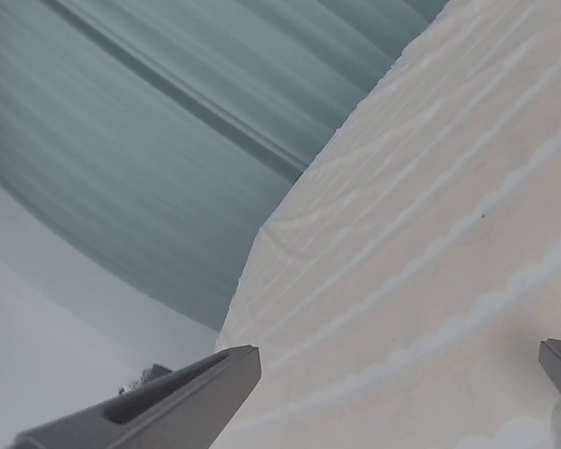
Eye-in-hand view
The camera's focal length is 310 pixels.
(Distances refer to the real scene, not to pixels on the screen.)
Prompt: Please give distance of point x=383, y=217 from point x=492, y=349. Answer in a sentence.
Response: It comes to 0.23 m.

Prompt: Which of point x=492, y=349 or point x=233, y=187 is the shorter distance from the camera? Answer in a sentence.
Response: I'd say point x=492, y=349.

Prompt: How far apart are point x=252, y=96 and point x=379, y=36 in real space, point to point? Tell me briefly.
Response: Straight line: 0.58 m.

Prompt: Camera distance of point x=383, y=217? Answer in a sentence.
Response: The depth is 0.35 m.

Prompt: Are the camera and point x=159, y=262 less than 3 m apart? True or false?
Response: True

